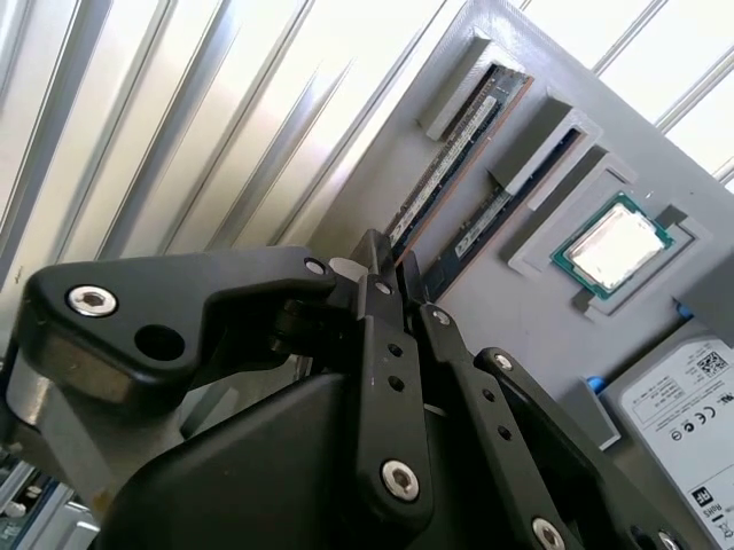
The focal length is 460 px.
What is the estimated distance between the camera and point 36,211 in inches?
7.75

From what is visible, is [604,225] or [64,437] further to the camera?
[604,225]

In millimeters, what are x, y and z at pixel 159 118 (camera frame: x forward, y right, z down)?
(177, -81, -61)

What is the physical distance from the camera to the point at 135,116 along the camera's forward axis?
17.7cm

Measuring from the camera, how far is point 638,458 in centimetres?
20.4

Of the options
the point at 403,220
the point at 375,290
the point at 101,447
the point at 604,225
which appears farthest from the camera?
the point at 604,225

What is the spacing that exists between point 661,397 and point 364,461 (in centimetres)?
20.2

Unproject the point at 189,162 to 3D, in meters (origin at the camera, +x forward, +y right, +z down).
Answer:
(0.186, -0.072, -0.046)

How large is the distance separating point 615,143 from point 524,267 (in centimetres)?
5.9

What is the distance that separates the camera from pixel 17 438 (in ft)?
0.23

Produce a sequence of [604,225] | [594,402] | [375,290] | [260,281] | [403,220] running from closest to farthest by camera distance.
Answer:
[260,281] < [375,290] < [403,220] < [604,225] < [594,402]

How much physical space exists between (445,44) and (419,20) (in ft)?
0.04

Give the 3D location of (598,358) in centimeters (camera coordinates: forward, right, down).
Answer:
(23.1, 11.9, 4.3)

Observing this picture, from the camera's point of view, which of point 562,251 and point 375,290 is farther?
point 562,251

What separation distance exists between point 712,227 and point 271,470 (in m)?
0.22

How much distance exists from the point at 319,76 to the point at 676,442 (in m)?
0.21

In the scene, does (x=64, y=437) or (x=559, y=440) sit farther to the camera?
(x=559, y=440)

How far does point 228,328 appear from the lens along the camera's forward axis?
97 millimetres

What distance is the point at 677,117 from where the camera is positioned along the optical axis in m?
0.18

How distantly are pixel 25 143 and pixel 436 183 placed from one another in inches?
6.57

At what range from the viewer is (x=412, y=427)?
0.241ft

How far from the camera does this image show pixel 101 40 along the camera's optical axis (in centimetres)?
16.4

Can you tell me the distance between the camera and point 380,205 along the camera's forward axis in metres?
0.19
